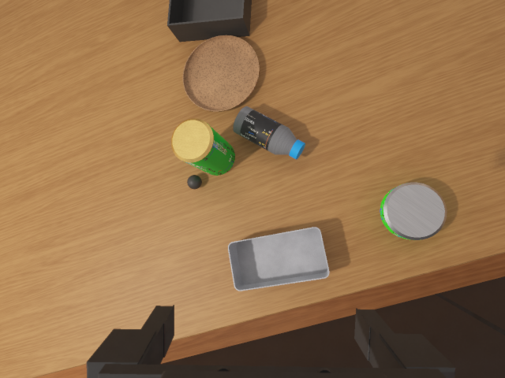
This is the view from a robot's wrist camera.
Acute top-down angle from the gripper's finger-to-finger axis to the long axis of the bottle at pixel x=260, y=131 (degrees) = 30
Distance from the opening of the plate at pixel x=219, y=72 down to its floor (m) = 0.012
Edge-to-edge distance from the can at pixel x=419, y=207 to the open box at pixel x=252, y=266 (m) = 0.096
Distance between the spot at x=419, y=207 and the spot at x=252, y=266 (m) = 0.274
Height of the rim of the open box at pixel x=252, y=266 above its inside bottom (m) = 0.044
